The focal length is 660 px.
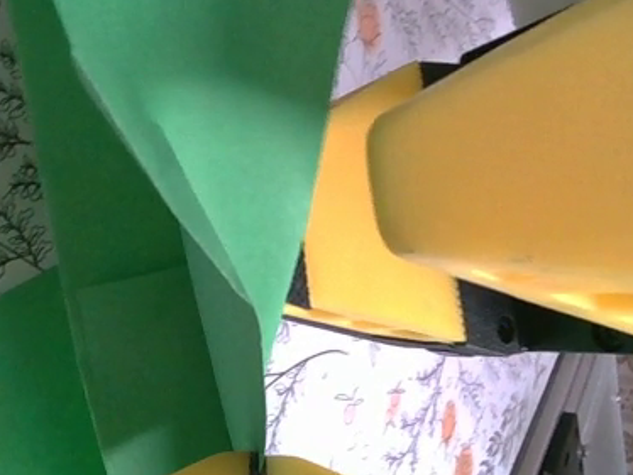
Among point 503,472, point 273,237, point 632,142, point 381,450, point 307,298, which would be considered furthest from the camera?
point 503,472

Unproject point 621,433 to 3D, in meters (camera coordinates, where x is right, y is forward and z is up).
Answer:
(0.338, 0.766, -0.219)

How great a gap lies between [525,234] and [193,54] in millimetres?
46

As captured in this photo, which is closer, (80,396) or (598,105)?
(598,105)

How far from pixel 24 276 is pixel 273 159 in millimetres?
81

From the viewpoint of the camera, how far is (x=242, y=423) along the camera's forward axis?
0.09 m

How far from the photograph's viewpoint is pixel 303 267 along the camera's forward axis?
4.38 inches

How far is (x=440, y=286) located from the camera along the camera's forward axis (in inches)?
5.32

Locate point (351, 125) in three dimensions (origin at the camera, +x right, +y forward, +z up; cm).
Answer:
(0.6, 12.2, 2.0)

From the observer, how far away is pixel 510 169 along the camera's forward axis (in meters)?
0.07

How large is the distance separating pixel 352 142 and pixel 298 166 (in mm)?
37

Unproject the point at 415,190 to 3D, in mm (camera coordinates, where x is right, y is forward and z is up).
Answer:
(10, 71, 5)

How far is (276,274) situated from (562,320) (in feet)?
0.27

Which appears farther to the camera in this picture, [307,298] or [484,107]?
[307,298]

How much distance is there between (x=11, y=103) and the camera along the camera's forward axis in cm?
13.7

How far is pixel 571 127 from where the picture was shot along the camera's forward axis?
0.221 feet

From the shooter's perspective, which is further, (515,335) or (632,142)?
(515,335)

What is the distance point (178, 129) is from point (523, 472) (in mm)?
447

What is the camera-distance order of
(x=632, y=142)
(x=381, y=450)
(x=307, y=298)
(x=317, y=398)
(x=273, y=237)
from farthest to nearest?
(x=381, y=450) > (x=317, y=398) > (x=307, y=298) > (x=273, y=237) > (x=632, y=142)

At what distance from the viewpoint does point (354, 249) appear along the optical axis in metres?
0.12

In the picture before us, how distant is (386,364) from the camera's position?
28.9 cm

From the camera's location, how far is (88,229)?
0.445ft

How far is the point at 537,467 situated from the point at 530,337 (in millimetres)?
378
